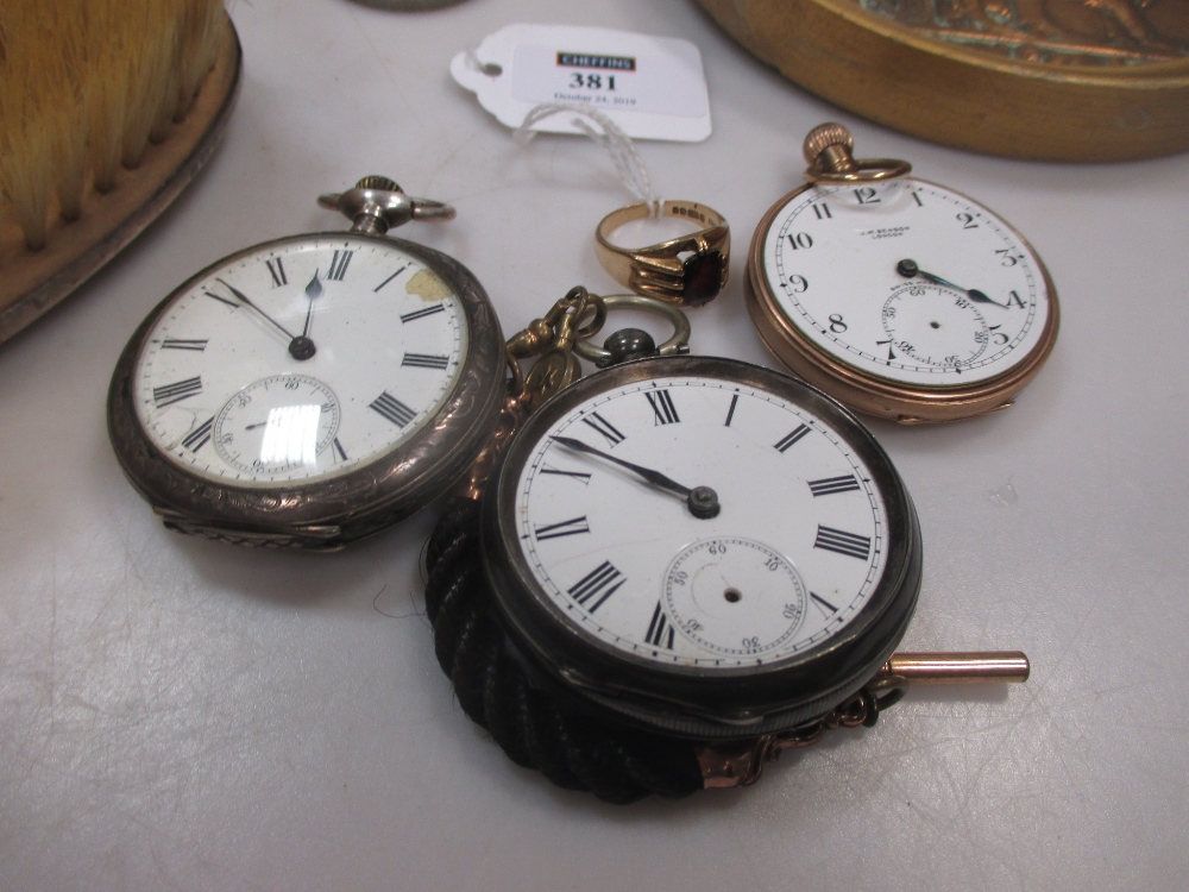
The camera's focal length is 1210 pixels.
How much does the auction lot tag seen at x=590, y=80 measure along its longest side, in cm? Format: JSON -> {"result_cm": 4.5}
gripper aperture needed for the roman numeral dial seen at x=689, y=554, in cm? Format: JSON -> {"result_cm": 4.5}
Identify whichever of the roman numeral dial seen at x=689, y=554 and the auction lot tag seen at x=590, y=80 lies farther from the camera. Format: JSON -> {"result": "auction lot tag"}
